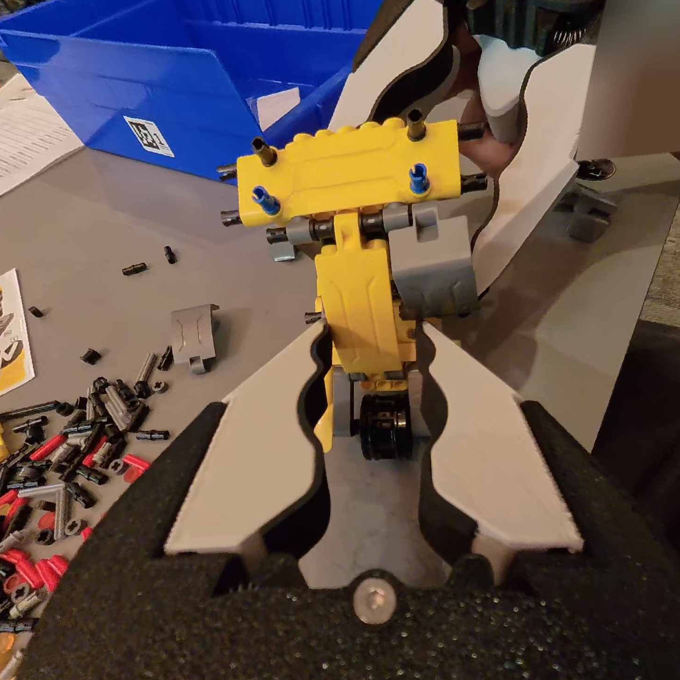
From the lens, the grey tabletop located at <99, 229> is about 34.3 cm away.
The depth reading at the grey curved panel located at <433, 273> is 11.4 cm.
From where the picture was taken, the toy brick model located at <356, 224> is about 12.2 cm away.
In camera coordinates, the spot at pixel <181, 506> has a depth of 7.0 cm.
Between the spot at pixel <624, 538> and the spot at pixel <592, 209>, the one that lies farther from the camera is the spot at pixel <592, 209>.
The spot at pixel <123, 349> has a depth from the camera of 25.4 cm.
